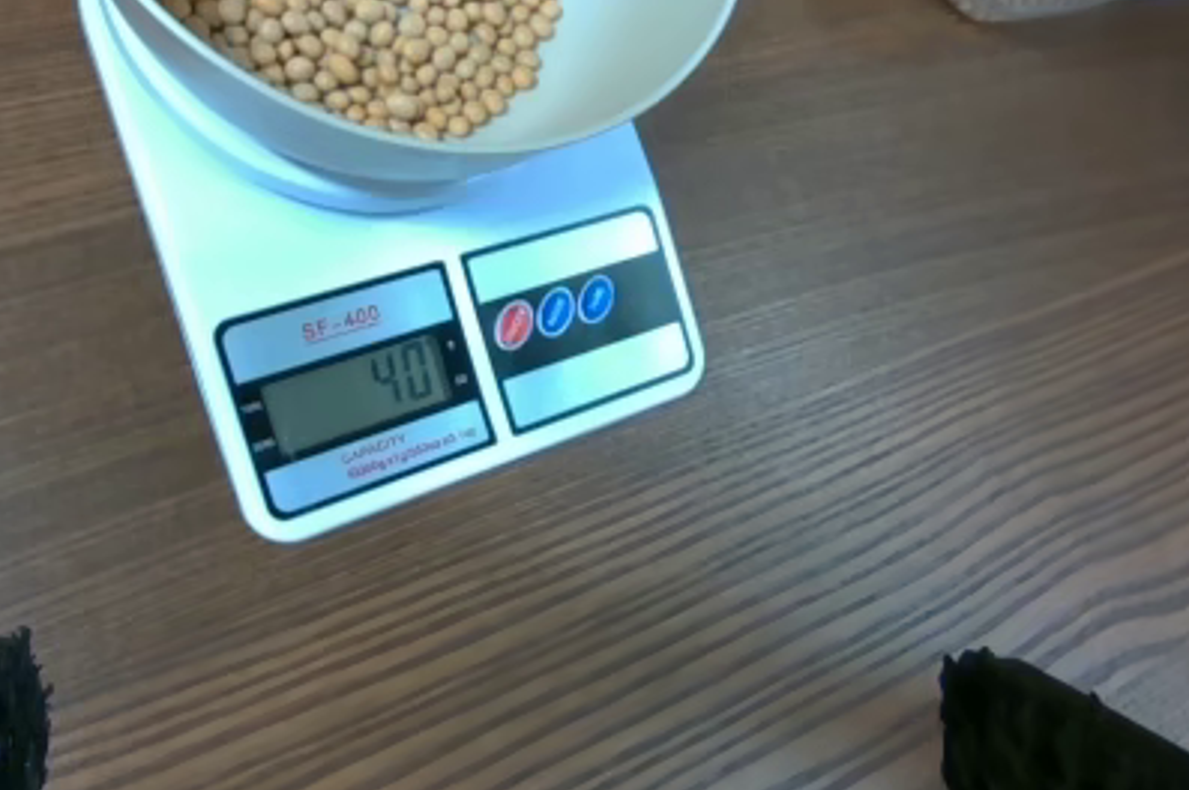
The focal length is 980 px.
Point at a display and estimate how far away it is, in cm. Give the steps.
Position in the image: (339, 399)
Endpoints: (269, 424), (441, 362)
Size in the image = √((441 − 269)² + (424 − 362)²) = 183 px
Physical size ≈ 5.1 cm
Depth = focal length × physical size / size in the image = 980 × 5.1 / 183 = 27.3 cm
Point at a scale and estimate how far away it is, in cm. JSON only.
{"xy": [438, 324], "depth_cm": 28.0}
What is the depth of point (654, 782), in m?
0.298
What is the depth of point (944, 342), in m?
0.371
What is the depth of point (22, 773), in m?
0.092
